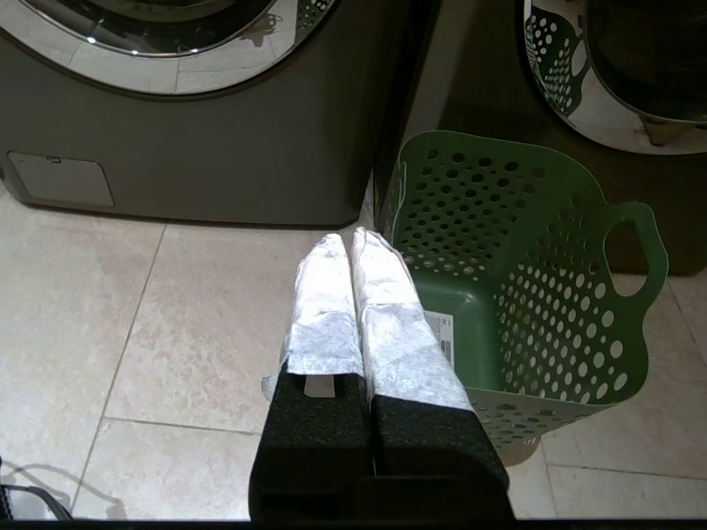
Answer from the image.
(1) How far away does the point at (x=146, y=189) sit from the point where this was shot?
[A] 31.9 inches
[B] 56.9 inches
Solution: A
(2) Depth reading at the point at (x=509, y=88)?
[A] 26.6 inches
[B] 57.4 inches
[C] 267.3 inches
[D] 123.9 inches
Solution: A
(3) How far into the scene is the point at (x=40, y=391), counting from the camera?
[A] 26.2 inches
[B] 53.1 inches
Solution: A
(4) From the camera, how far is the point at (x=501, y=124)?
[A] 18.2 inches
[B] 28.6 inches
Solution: B
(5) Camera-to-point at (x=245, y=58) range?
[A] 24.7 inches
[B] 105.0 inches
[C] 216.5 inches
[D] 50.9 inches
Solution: A
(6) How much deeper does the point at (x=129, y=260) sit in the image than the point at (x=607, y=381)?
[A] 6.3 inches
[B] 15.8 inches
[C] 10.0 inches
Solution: C
